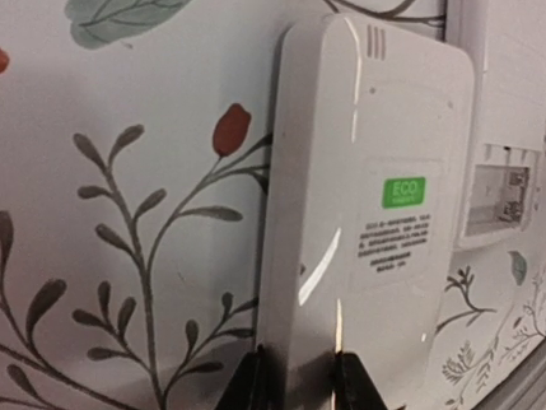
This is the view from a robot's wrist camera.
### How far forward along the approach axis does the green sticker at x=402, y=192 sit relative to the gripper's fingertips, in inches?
0.8in

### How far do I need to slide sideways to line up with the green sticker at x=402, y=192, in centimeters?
Right: 2.3cm

